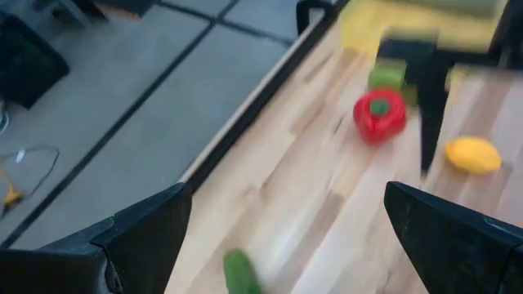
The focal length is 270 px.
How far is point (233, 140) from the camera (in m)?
0.507
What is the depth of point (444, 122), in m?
0.445
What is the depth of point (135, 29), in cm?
235.7
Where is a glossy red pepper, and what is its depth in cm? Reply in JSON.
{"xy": [378, 111], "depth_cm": 39.6}
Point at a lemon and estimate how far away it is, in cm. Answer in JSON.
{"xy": [472, 154], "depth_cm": 37.1}
